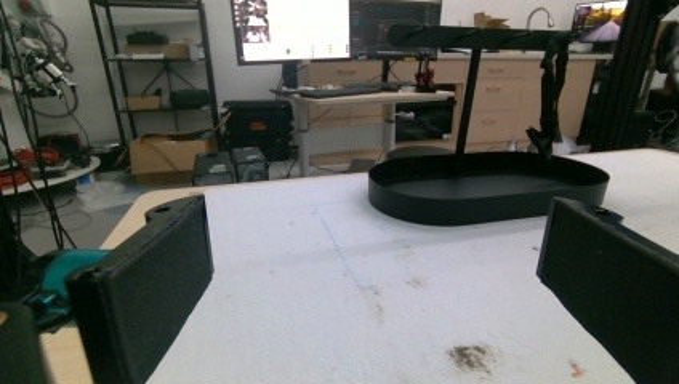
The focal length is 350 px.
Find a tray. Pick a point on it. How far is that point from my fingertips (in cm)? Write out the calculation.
Where the fingertips would meet: pixel (371, 211), depth ≈ 11.2 cm
Tray: pixel (474, 188), depth ≈ 45.1 cm
Forward = object depth - fingertip depth = 45.1 - 11.2 = 33.9 cm
Right of the fingertips ≈ 16.7 cm
Down from the fingertips ≈ -1.1 cm
Total distance = sqrt(forward^2 + right^2 + down^2) = sqrt(33.9^2 + 16.7^2 + (-1.1)^2) = 37.8 cm
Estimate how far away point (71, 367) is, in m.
0.20
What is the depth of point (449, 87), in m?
2.83
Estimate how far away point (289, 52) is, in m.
1.72
